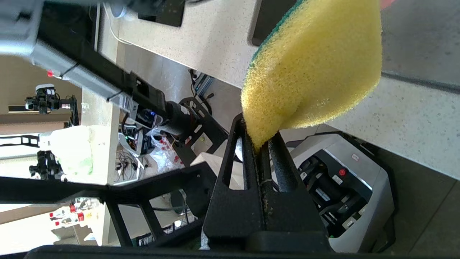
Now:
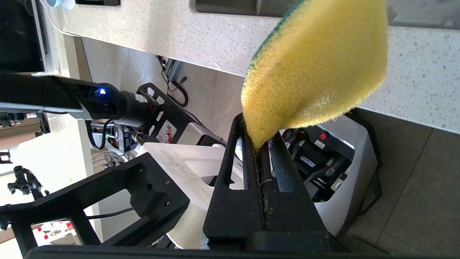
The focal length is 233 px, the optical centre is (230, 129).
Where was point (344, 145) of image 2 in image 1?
[362, 185]
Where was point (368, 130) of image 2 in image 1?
[388, 173]
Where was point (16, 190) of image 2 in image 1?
[36, 174]
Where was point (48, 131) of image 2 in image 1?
[77, 123]
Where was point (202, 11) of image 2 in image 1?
[256, 44]
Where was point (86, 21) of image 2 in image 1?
[144, 34]
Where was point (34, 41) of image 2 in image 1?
[89, 43]
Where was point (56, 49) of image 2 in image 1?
[107, 52]
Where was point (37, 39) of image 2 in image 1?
[93, 41]
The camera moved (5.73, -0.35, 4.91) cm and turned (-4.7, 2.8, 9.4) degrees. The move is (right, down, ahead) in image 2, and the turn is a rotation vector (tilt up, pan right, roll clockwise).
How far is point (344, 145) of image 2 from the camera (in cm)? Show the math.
Match in image 1: (362, 185)
Lens distortion: small
With the camera's turn undone = (362, 185) rotated by (4.7, -2.8, -9.4) degrees = (351, 144)
Shift in x = 351 - 344 = 7 px, too small to triangulate
Estimated depth ~ 92.4 cm
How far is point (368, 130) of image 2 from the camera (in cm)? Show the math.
Match in image 1: (388, 173)
Lens distortion: small
With the camera's turn undone = (388, 173) rotated by (4.7, -2.8, -9.4) degrees = (374, 128)
Shift in x = 374 - 368 = 6 px, too small to triangulate
Estimated depth ~ 85.2 cm
